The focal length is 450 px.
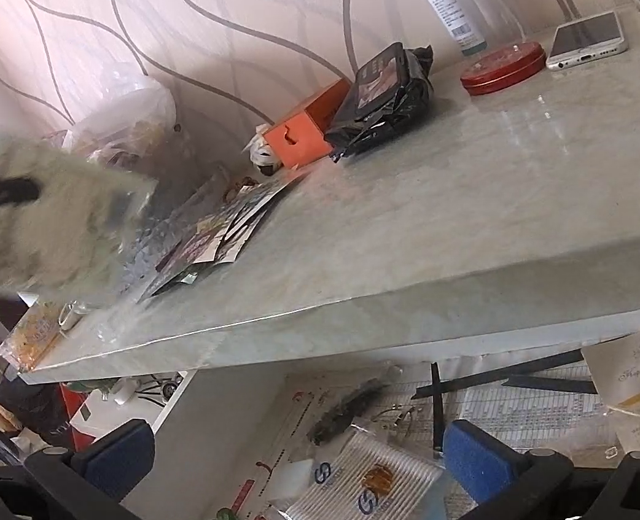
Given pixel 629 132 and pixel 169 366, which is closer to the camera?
pixel 629 132

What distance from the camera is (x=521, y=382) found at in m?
0.26

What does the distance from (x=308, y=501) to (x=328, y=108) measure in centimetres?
36.2

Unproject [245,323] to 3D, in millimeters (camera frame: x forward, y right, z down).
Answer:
(240, -40, 34)

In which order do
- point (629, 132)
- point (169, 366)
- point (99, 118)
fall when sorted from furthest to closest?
point (99, 118)
point (169, 366)
point (629, 132)

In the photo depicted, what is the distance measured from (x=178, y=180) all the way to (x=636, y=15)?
0.54 m

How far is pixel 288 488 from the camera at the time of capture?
28.0 cm

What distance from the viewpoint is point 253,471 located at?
32.6 cm

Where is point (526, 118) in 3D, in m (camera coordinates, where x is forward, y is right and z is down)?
(0.238, 0.119, -0.084)

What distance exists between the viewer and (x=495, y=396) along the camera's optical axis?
0.26m

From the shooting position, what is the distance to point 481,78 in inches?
12.42

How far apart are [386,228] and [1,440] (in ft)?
6.02

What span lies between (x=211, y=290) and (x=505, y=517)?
28.1cm

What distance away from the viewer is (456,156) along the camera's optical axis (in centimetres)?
25.3

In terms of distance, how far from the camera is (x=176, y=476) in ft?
1.06

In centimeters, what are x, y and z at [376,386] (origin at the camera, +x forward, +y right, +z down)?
(32.8, 4.2, 9.3)

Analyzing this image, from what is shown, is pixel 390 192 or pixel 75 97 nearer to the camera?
pixel 390 192

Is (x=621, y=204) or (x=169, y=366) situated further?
(x=169, y=366)

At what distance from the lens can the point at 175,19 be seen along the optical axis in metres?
0.56

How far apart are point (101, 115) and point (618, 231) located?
1.965 ft

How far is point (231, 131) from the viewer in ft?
2.13

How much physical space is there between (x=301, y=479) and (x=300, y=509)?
2.6 centimetres

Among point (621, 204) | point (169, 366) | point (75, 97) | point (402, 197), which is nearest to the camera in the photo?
point (621, 204)
